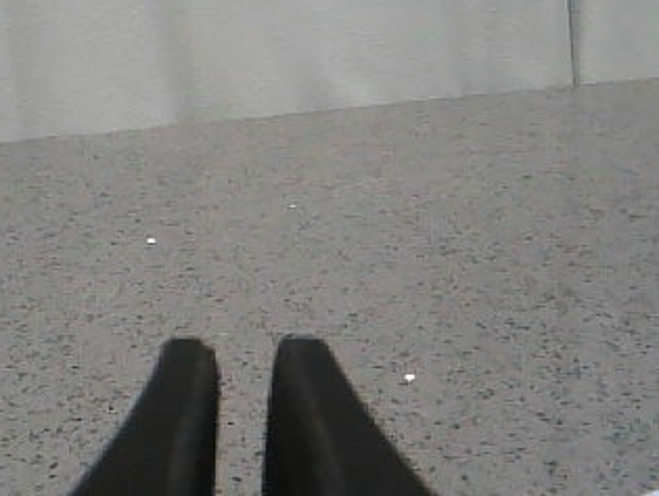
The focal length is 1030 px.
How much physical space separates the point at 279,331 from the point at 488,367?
76 millimetres

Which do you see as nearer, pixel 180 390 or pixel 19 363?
pixel 180 390

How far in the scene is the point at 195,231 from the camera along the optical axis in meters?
0.468

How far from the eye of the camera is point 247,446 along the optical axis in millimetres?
318

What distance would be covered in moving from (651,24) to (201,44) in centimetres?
28.1

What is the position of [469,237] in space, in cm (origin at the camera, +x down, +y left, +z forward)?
(-0.5, -6.0, 45.0)

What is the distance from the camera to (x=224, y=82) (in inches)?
24.49

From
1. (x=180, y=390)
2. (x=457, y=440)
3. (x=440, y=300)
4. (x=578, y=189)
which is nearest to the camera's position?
(x=180, y=390)

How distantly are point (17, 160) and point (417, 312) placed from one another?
284mm

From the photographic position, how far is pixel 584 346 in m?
0.365

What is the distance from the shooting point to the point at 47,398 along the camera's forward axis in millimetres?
346

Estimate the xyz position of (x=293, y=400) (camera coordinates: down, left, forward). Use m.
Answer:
(0.014, 0.003, 0.099)

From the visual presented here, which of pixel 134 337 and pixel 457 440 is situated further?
pixel 134 337

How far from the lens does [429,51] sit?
634 millimetres

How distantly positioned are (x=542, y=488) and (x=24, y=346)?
0.624 ft

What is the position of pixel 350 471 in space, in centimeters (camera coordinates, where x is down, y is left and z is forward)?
(1.8, -0.2, 8.8)

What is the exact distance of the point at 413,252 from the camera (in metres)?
0.437

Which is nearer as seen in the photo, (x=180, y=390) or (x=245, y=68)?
(x=180, y=390)

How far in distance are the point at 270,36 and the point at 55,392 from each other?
322 millimetres

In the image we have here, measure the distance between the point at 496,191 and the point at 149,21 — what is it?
0.768 feet

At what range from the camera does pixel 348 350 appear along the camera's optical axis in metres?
0.367

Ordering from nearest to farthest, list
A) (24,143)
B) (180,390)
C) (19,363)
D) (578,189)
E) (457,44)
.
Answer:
(180,390)
(19,363)
(578,189)
(24,143)
(457,44)

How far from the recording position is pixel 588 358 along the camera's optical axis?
35.7 cm
